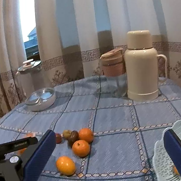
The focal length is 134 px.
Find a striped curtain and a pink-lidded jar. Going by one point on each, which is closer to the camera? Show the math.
Striped curtain: at (88, 5), depth ≈ 55.3 cm
Pink-lidded jar: at (112, 65), depth ≈ 46.5 cm
Depths: 46.5 < 55.3
Closer: pink-lidded jar
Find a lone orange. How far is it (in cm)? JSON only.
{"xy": [65, 166], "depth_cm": 22.5}
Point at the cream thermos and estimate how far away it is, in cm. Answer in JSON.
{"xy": [142, 66], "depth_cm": 42.7}
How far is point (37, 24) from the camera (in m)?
0.527
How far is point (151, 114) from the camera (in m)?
0.383
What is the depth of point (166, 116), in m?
0.362
